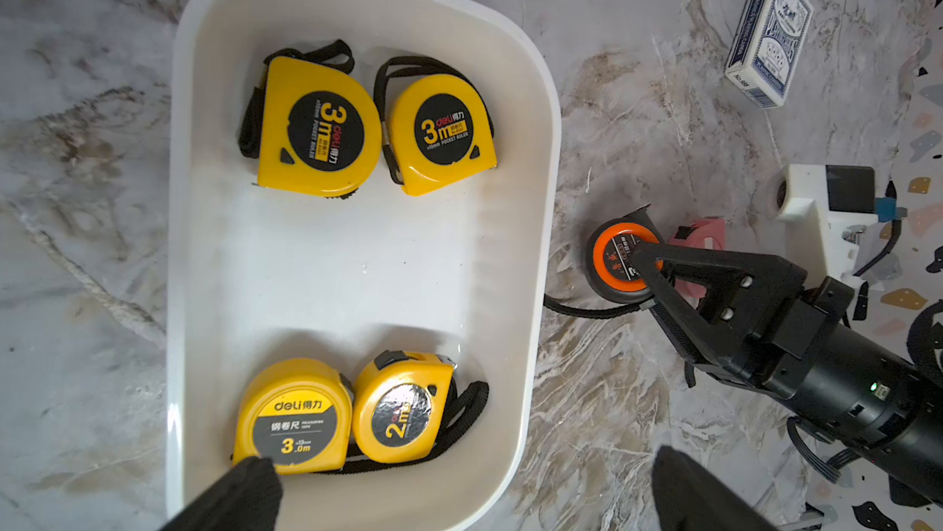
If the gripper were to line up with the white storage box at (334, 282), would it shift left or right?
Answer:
Left.
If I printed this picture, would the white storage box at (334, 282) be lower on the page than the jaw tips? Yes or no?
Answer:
No.
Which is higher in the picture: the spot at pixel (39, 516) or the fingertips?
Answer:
The fingertips.
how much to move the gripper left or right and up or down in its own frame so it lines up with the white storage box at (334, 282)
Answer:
Left: 2.9 in, then down: 1.1 in.
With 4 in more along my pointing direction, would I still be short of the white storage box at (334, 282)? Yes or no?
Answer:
Yes.
